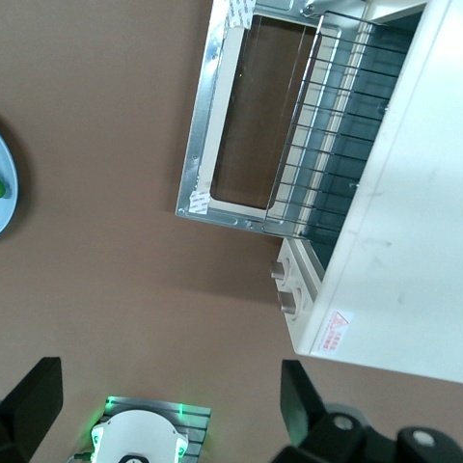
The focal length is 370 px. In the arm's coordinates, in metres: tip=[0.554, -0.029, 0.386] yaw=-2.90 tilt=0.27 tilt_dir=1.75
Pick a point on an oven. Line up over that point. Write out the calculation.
Oven: at (410, 193)
Going straight down, the gripper lands at: (199, 168)
Error right in the image ≈ 0.182 m
Error up in the image ≈ 0.016 m (measured in the arm's xy plane; from this camera angle, the point appears below the landing spot)
Image right, in the arm's axes = (cos(yaw), sin(yaw)) = (cos(-2.90), sin(-2.90)) = (-0.971, -0.239)
Image up, in the arm's axes = (-sin(yaw), cos(yaw)) = (0.239, -0.971)
Move = error right × image right + error up × image up = 0.182 × (-0.971, -0.239) + 0.016 × (0.239, -0.971) = (-0.173, -0.059) m
Goal = tip + move = (0.554, -0.029) + (-0.173, -0.059) = (0.381, -0.088) m
Distance to move = √((-0.173)² + (-0.059)²) = 0.183 m
Already lined up (within 0.02 m)? 0.183 ≥ 0.02, so no
